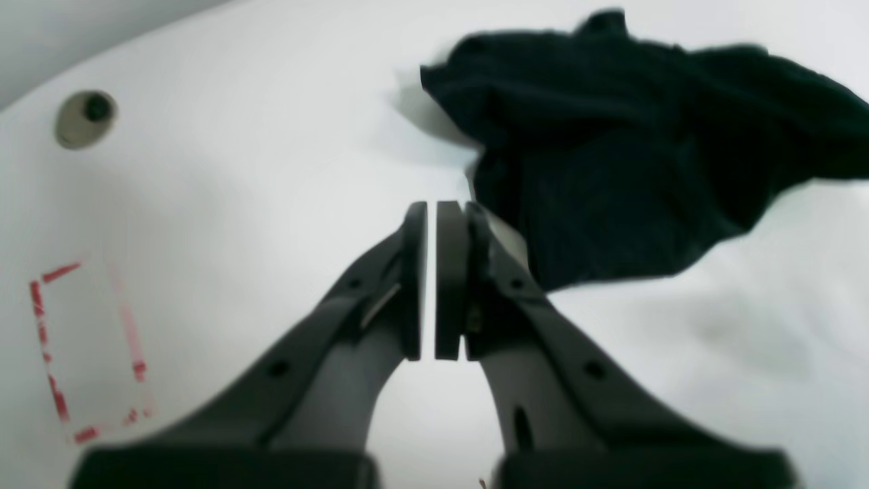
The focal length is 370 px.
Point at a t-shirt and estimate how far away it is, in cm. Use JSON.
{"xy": [611, 149], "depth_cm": 31.7}
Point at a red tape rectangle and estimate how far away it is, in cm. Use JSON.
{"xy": [88, 353], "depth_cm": 31.0}
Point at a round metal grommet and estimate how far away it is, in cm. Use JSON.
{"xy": [84, 119], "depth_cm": 36.6}
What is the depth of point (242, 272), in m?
0.323
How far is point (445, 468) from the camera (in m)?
0.285
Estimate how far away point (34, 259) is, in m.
0.331
